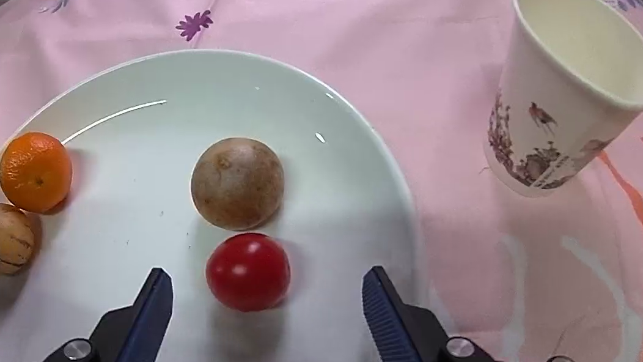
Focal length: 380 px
Question: Trimming the image upward from its lower edge, which of the paper cup or the small red tomato at (249, 272) is the last to be trimmed off?
Answer: the paper cup

Question: In a pixel editor, which arrow, right or left, would you hold to drag a marker placed on the small red tomato at (249, 272) over to the paper cup?
Answer: right

Question: Between the small red tomato at (249, 272) and the paper cup, which has the larger pixel column number, counting from the image's left edge: the paper cup or the small red tomato at (249, 272)?
Answer: the paper cup

